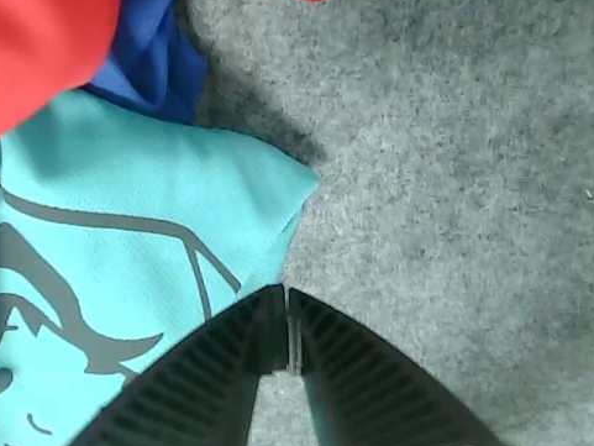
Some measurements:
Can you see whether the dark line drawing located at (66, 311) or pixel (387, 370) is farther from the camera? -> dark line drawing located at (66, 311)
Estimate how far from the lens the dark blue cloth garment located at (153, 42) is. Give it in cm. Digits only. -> 16.5
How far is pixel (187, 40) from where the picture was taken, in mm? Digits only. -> 182
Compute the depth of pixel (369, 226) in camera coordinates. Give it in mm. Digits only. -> 213
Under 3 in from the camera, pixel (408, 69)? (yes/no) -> No.
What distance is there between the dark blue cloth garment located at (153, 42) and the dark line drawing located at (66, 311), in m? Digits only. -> 0.084
